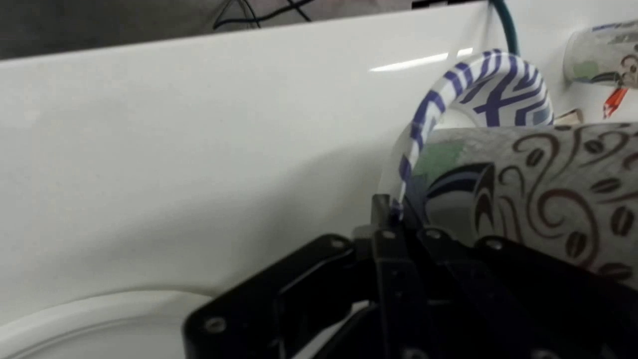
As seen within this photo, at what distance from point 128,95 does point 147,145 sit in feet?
0.084

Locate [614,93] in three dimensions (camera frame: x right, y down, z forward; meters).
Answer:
(0.440, -0.131, 0.550)

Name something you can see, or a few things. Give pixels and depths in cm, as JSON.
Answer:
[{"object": "tea cup", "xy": [539, 194], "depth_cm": 12.2}, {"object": "side plate", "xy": [126, 330], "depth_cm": 19.9}]

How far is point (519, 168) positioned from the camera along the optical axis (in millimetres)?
131

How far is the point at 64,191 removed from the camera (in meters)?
0.169

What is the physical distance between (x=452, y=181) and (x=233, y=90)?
4.96 inches

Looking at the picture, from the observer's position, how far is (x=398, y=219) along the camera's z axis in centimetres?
14.2

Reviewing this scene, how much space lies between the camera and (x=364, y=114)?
0.264 metres

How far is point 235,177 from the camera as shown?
217 millimetres

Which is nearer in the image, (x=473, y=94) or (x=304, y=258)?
(x=304, y=258)

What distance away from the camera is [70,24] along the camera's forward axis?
825mm

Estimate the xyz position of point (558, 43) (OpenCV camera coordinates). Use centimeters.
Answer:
(26.6, -15.5, 41.2)

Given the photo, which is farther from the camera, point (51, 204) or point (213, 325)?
point (51, 204)

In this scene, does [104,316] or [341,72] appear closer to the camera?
[104,316]

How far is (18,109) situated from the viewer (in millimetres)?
153

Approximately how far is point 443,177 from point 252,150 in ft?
0.371

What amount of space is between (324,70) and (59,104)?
0.144 metres

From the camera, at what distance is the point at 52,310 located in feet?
0.576
